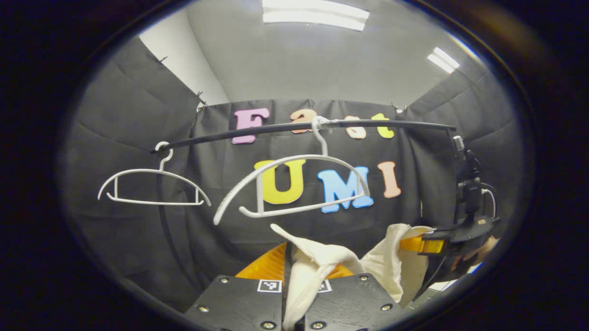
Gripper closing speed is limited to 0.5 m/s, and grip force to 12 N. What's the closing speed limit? 0.5 m/s
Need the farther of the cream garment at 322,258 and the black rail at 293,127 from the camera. the black rail
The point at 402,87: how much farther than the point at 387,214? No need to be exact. 91 centimetres
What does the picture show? A gripper's view of cream fabric below a dark rail with two pale hangers, against a black curtain with colourful letters.
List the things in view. Hangers, rail, cream fabric, letters, black curtain, gripper, ceiling lights
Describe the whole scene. A fisheye view shows two pale hangers on a dark rail in front of a black curtain with colourful letters on it. A dark gripper with yellow-orange parts is at the bottom, next to a cream piece of fabric. Another device with a yellow-orange part is on the right, and ceiling lights shine above.
